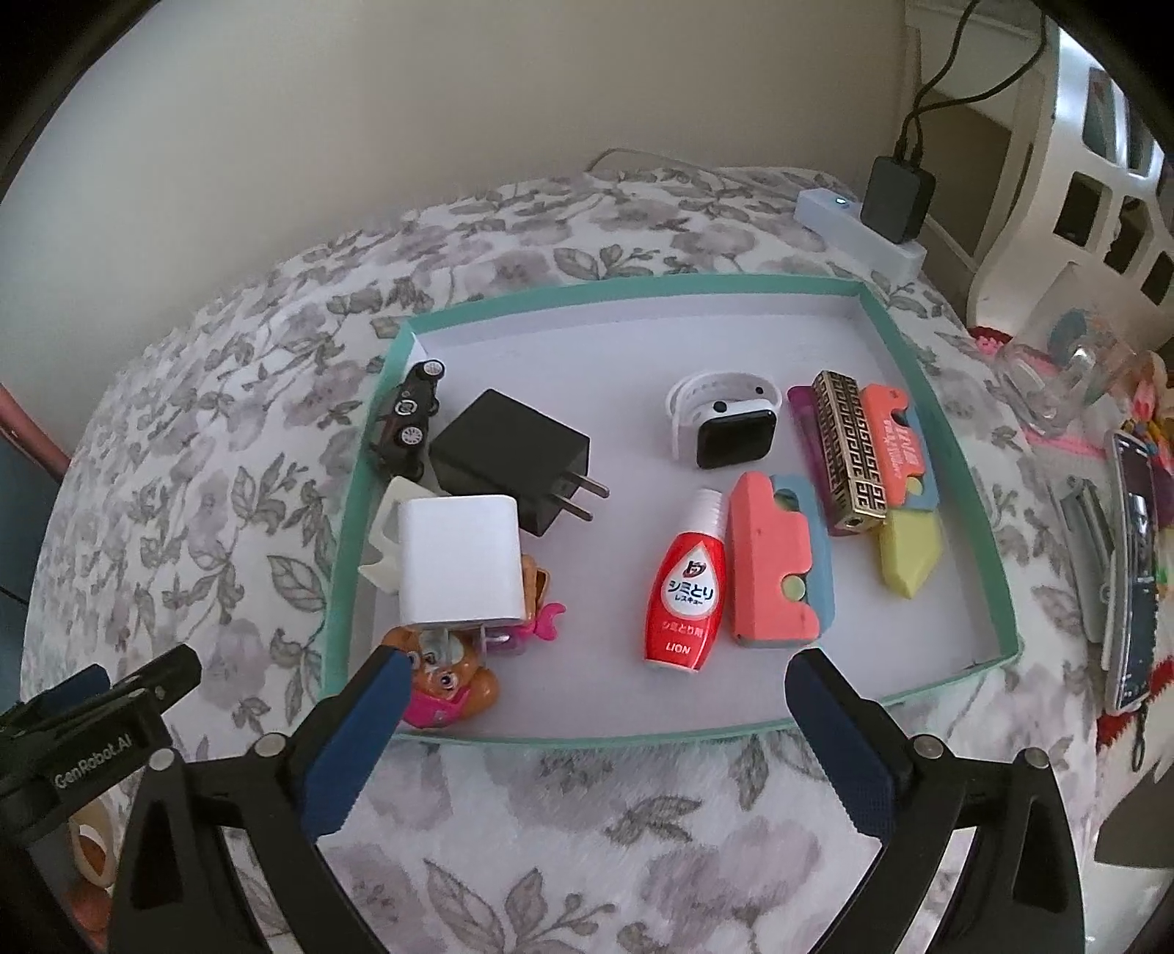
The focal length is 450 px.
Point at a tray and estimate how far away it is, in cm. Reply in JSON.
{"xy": [596, 356], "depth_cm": 24.7}
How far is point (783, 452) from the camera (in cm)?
20.7
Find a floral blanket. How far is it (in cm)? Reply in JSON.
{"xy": [258, 448], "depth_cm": 26.6}
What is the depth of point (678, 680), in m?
0.17
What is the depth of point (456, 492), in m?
0.18
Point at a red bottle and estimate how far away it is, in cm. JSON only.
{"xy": [687, 601], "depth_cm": 16.2}
